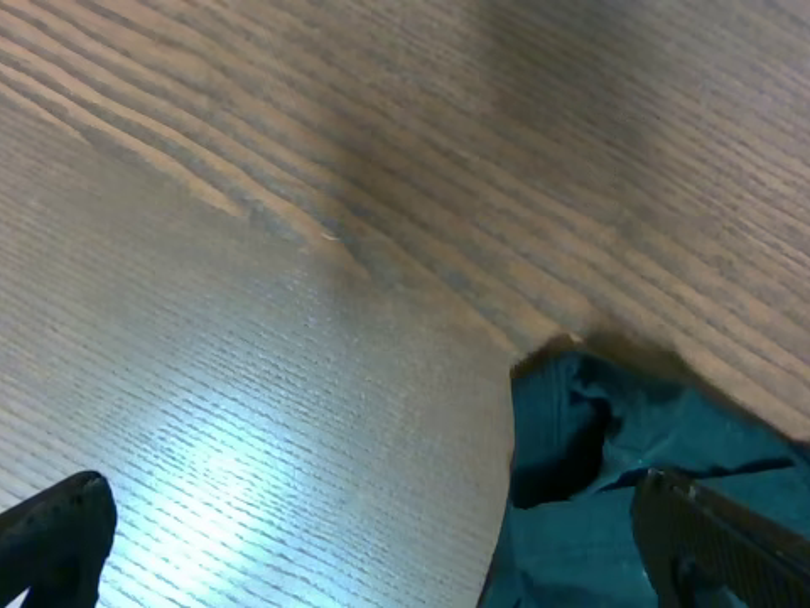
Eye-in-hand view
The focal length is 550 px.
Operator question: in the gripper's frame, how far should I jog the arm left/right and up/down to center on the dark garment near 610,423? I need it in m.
0.098 m to the right, 0.072 m down

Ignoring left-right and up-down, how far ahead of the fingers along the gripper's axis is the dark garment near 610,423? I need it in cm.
11.1 cm

